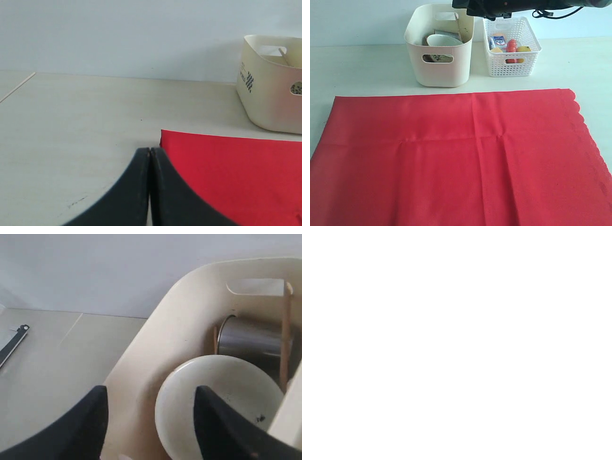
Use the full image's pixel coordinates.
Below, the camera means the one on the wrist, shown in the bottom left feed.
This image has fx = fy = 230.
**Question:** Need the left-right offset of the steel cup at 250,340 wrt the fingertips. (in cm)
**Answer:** Right by 12.3 cm

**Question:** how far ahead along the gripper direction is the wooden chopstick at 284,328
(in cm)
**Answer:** 15.5 cm

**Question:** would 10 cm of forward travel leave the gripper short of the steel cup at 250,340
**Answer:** Yes

